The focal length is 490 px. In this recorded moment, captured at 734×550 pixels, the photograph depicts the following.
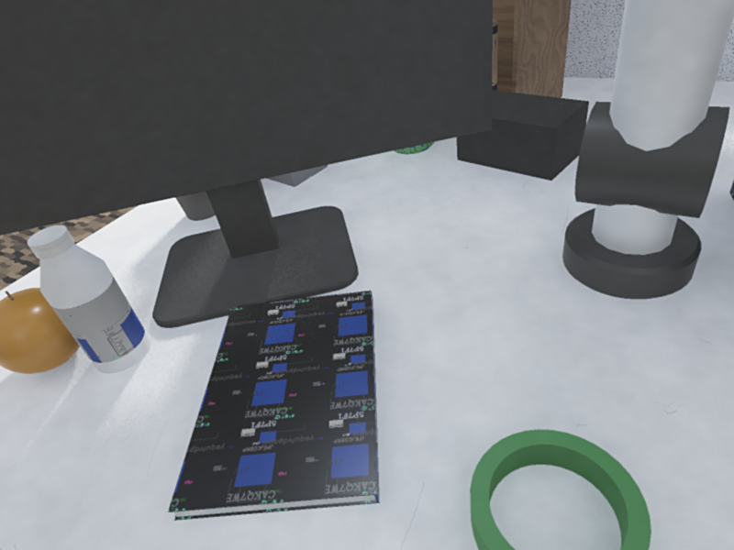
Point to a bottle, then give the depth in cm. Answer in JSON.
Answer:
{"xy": [89, 302], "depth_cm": 41.8}

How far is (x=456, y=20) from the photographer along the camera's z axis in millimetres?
451

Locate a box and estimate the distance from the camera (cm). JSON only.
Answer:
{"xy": [528, 135], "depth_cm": 60.8}

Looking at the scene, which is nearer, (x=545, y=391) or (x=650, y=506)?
(x=650, y=506)

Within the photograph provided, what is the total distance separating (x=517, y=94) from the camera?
2.219 ft

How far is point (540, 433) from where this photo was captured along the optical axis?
0.32 meters

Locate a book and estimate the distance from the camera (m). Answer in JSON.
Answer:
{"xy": [286, 412], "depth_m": 0.382}

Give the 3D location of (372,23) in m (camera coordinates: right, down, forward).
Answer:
(0.004, -0.225, 0.440)

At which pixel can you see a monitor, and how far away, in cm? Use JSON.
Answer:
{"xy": [227, 122], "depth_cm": 46.9}

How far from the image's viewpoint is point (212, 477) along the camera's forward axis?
34.8 cm

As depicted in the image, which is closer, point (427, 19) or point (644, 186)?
point (644, 186)

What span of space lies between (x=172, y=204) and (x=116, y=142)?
271 mm

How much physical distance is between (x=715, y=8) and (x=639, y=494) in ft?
0.98

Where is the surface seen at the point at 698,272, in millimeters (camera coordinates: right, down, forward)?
(305, -2, 454)

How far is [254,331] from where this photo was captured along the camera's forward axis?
462 millimetres

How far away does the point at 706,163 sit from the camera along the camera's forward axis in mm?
356

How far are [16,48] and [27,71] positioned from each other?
0.74 inches

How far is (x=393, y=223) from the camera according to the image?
598 mm

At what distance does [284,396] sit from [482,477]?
0.545ft

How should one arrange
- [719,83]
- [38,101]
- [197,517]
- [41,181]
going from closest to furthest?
[197,517], [38,101], [41,181], [719,83]

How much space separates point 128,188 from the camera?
1.608ft
